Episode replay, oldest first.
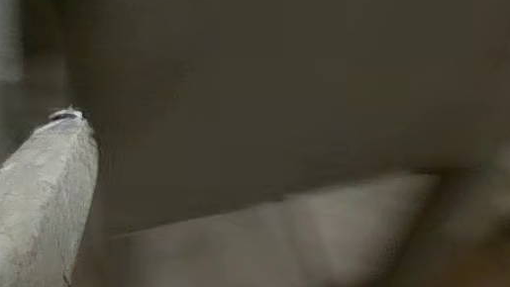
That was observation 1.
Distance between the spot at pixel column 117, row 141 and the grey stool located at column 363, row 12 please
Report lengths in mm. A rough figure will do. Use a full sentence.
The direct distance between the spot at pixel column 117, row 141 and the grey stool located at column 363, row 12 works out to 139 mm.

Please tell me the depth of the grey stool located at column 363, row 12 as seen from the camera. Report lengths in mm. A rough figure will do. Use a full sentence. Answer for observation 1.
The depth of the grey stool located at column 363, row 12 is 316 mm.

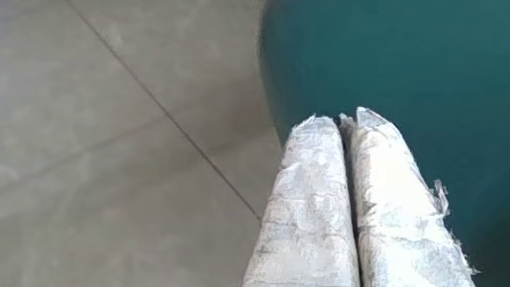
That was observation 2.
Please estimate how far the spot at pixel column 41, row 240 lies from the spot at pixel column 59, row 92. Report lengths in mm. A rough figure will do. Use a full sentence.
A string stretched from the spot at pixel column 41, row 240 to the spot at pixel column 59, row 92 would measure 405 mm.

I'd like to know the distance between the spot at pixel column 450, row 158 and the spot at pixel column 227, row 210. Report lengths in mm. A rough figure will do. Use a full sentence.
distance from the spot at pixel column 450, row 158 to the spot at pixel column 227, row 210 is roughly 815 mm

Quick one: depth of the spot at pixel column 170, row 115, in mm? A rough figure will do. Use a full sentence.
The depth at the spot at pixel column 170, row 115 is 1291 mm.

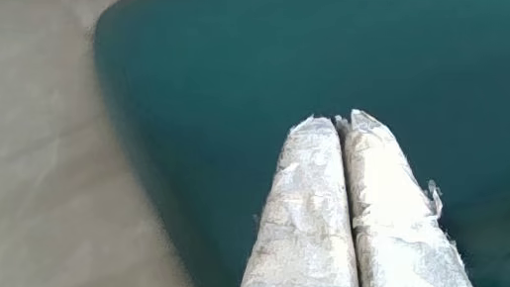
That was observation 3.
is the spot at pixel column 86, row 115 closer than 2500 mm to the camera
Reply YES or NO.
YES

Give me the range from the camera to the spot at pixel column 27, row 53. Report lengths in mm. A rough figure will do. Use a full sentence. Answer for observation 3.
The distance between the lens and the spot at pixel column 27, row 53 is 1457 mm.

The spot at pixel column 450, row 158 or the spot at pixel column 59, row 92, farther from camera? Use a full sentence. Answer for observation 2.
For the spot at pixel column 450, row 158 versus the spot at pixel column 59, row 92, the deeper object is the spot at pixel column 59, row 92.

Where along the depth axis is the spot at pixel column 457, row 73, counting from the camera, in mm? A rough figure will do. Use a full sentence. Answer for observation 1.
Along the camera's viewing axis, the spot at pixel column 457, row 73 is 395 mm out.

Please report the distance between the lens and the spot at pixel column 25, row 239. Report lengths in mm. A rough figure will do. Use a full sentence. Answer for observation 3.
The z-distance from the camera to the spot at pixel column 25, row 239 is 1108 mm.

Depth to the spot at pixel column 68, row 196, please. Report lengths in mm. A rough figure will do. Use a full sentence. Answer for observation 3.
Relative to the camera, the spot at pixel column 68, row 196 sits at a depth of 1178 mm.

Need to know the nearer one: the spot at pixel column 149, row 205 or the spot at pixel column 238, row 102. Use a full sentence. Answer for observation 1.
From the camera's viewpoint, the closer of the spot at pixel column 149, row 205 and the spot at pixel column 238, row 102 is the spot at pixel column 238, row 102.

